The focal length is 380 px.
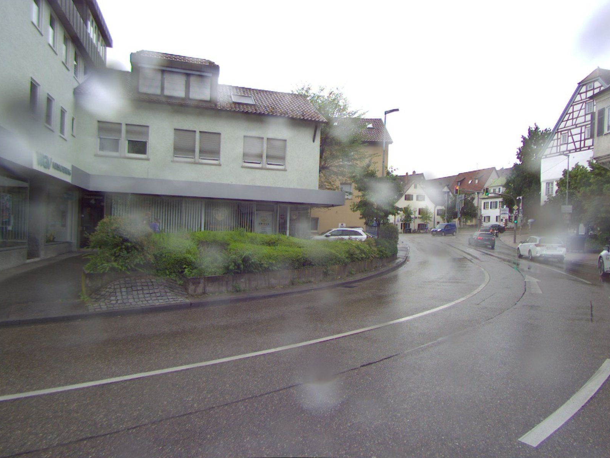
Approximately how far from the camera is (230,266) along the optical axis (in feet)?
31.1

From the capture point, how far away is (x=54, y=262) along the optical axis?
1156 cm

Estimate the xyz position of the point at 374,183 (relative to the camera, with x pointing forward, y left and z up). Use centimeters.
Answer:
(1729, -316, 202)

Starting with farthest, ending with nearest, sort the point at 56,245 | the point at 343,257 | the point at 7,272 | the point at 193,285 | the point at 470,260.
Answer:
the point at 470,260
the point at 56,245
the point at 343,257
the point at 7,272
the point at 193,285

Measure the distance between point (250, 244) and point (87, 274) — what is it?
4411mm

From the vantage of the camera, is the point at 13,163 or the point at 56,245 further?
the point at 56,245

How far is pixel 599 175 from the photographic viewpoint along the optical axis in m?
31.0

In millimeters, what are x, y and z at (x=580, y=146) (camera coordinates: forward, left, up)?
(46151, -32996, 9469)

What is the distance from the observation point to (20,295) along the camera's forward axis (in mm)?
7656

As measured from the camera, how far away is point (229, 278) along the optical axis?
9.47 m

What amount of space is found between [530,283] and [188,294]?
979 centimetres

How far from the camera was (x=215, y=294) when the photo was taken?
9.04 m

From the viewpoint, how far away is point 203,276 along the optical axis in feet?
29.3

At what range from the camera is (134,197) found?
17.0m

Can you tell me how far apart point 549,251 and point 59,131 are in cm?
2580

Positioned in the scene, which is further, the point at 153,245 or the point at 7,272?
the point at 7,272

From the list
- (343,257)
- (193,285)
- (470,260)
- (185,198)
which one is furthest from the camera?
(185,198)

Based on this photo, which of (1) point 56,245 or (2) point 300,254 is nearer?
(2) point 300,254

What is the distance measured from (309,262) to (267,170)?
8057 millimetres

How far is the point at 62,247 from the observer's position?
50.2ft

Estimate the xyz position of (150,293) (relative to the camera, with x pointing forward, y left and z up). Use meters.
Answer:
(8.09, 3.39, -1.35)

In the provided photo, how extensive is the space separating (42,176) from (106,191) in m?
3.77

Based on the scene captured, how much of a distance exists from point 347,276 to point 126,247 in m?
7.23
